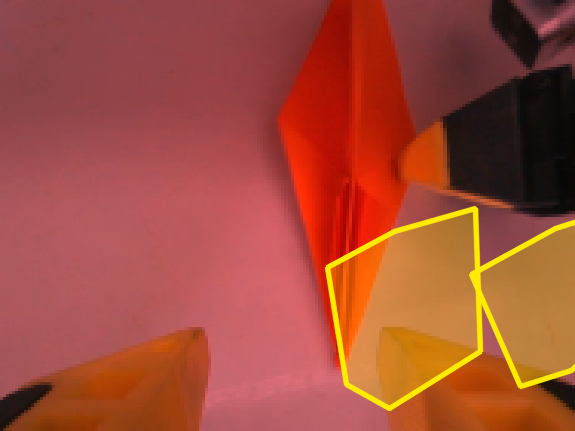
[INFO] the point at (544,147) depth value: 15.8 centimeters
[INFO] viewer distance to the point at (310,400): 18.8 centimeters
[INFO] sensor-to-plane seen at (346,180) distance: 19.2 centimeters
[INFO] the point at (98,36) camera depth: 16.3 centimeters
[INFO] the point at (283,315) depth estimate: 18.6 centimeters
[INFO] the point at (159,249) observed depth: 16.8 centimeters
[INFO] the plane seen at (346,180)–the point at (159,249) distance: 10.2 centimeters
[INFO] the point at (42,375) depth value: 15.1 centimeters
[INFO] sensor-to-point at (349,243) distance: 19.2 centimeters
